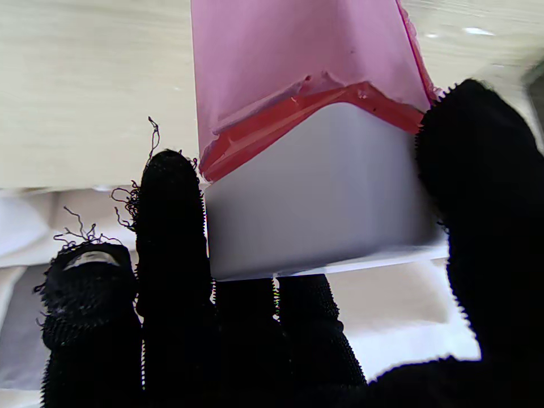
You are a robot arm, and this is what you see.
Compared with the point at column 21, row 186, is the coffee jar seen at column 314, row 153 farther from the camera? no
